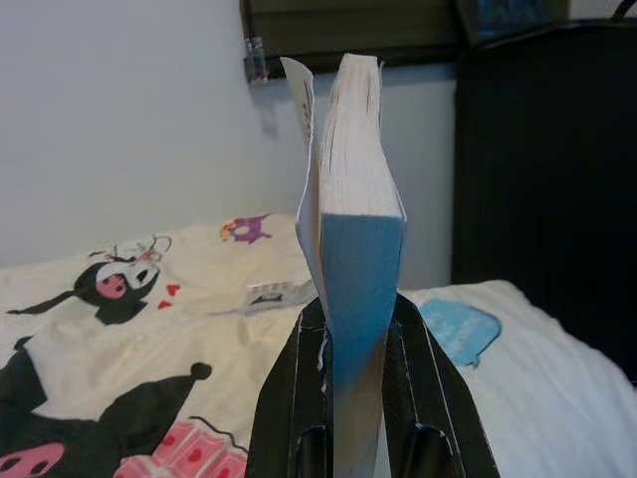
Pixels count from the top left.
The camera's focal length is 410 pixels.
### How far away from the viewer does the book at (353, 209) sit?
Maybe 0.078 m.

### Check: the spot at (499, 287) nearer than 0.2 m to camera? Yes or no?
No

